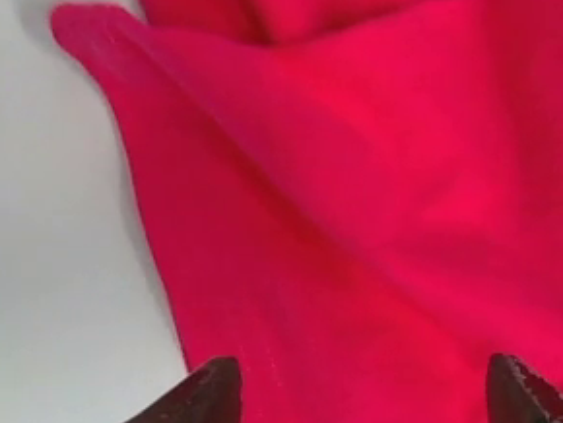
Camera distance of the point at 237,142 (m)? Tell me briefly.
About 0.195 meters from the camera.
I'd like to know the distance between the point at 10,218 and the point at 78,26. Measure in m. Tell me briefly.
Estimated: 0.050 meters.
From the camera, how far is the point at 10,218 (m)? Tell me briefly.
Close to 0.193 meters.
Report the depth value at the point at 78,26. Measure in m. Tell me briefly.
It's roughly 0.197 meters from the lens.
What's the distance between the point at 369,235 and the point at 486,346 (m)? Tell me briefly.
Around 0.049 meters, point to point.
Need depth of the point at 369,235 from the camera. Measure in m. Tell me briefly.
Around 0.216 meters.
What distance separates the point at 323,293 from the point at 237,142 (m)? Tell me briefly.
It's about 0.049 meters.
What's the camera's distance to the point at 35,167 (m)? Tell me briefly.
Its depth is about 0.195 meters.
